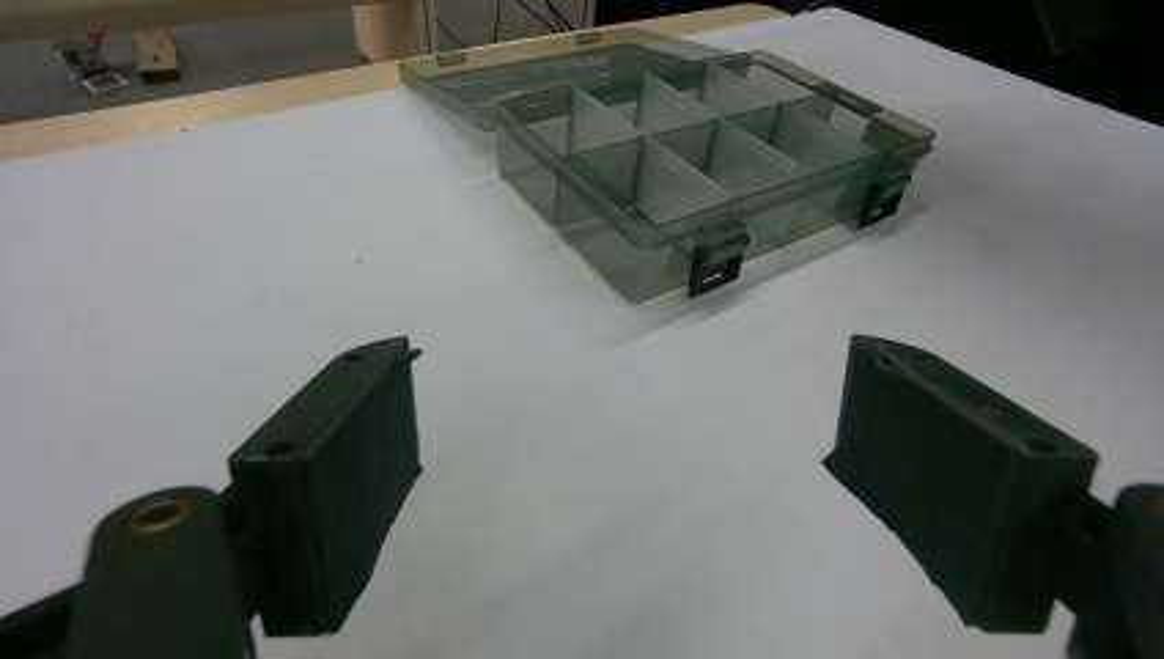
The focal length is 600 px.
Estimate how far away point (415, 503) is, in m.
0.185
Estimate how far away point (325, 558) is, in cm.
6.7
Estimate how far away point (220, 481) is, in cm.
18.4
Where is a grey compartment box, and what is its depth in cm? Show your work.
Position in the image: (693, 144)
Edge pixels: (507, 178), (933, 133)
Size in the image = √((933 − 507)² + (178 − 133)²) = 428 px
Physical size ≈ 22.5 cm
Depth = focal length × physical size / size in the image = 600 × 22.5 / 428 = 31.5 cm
